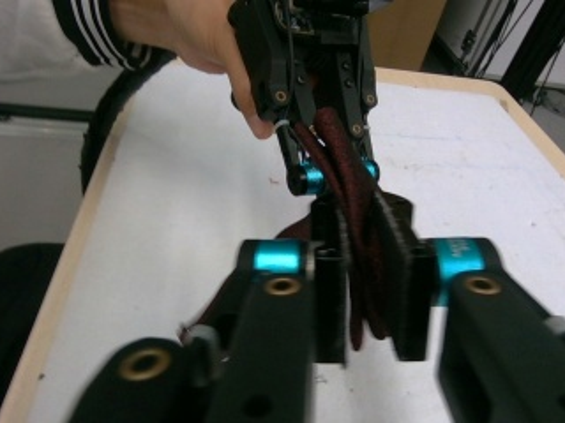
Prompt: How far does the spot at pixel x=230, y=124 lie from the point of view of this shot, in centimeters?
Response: 42.9 cm

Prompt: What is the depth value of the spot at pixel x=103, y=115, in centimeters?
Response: 35.2 cm

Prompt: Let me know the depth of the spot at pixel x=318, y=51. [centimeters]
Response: 20.3 cm

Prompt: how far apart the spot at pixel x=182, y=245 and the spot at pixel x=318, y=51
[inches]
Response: 7.1 in

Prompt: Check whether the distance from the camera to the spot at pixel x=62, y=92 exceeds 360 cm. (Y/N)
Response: N

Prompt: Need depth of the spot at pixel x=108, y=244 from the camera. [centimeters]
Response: 30.2 cm

